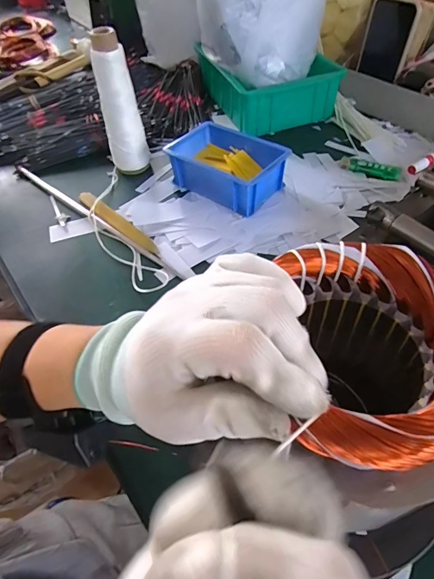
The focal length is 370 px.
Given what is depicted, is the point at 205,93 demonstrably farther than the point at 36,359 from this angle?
Yes

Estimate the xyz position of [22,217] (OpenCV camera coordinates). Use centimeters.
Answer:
(-27.0, -9.9, 51.4)

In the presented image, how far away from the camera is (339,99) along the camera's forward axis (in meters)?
0.612

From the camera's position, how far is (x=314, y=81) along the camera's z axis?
57.1 cm

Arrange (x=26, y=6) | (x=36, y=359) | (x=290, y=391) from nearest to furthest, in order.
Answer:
(x=290, y=391)
(x=36, y=359)
(x=26, y=6)

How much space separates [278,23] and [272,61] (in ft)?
0.171

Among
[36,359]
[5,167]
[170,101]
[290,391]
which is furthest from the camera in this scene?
[170,101]

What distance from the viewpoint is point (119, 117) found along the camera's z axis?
1.657 feet

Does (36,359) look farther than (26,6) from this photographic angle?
No

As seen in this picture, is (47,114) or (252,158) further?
(47,114)

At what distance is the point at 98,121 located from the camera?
60.3 centimetres

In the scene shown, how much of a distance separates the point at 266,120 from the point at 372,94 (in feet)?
0.601

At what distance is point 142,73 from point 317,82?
360mm

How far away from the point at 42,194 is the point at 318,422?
0.526 metres

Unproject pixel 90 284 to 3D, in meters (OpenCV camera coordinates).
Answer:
(-0.152, -0.005, 0.443)

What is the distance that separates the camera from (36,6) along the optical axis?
113.0 centimetres

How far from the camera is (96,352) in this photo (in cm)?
23.0

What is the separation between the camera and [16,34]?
1004mm

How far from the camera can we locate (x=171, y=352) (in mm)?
158

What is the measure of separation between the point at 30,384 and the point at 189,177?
1.191 feet

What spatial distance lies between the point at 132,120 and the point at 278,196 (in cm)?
22.8

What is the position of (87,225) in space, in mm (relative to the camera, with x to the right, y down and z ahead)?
(-173, -85, 495)

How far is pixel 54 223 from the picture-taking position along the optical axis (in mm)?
501
